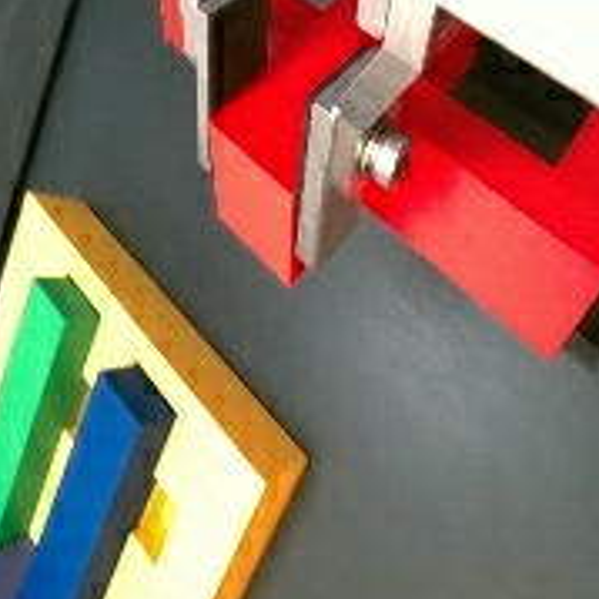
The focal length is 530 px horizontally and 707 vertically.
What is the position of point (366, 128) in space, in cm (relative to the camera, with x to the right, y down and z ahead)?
(1.5, -2.9, 12.1)

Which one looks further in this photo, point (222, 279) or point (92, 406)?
point (222, 279)

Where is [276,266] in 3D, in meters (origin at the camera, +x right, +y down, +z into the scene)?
(-0.007, -0.008, 0.159)

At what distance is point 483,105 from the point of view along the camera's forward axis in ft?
0.868

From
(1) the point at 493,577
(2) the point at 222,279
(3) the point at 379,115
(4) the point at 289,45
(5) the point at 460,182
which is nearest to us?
(3) the point at 379,115

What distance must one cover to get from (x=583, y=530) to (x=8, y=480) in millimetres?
319

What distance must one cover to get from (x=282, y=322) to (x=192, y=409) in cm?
7.0

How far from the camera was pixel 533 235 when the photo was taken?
0.470 ft

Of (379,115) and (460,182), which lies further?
(460,182)

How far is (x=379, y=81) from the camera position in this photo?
0.416 feet

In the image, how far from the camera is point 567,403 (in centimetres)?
25.5

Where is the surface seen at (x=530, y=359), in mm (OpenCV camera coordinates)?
(109, 21, 262)

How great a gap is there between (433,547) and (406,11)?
230mm

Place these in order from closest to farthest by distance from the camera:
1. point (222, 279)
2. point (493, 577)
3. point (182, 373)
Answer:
point (493, 577) < point (182, 373) < point (222, 279)

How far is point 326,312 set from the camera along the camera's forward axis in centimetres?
30.8

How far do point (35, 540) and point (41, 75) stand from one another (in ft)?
0.884

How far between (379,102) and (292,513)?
0.766 feet

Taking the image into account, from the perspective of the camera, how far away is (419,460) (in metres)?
0.284

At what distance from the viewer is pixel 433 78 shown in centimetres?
18.6

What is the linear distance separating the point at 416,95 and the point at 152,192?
250 millimetres

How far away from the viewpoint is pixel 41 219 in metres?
0.340

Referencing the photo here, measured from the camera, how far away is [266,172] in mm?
145
